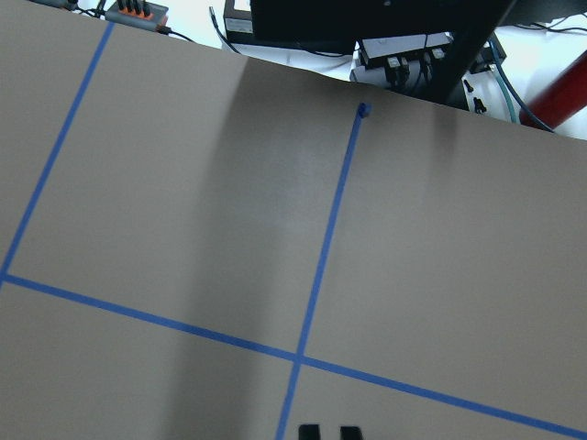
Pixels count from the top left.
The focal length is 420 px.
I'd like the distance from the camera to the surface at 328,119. Maybe 61.8 centimetres.
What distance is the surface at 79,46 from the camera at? Its depth is about 63.6 centimetres.
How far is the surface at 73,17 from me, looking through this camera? 64.7 centimetres from the camera.
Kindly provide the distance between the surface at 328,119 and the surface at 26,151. That's roughly 43.0 centimetres.
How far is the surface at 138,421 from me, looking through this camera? 51.5 centimetres, roughly.
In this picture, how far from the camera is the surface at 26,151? 59.3 centimetres, roughly.
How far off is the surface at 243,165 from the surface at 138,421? It comes to 35.2 centimetres.
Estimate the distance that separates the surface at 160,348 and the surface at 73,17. The distance is about 51.4 centimetres.
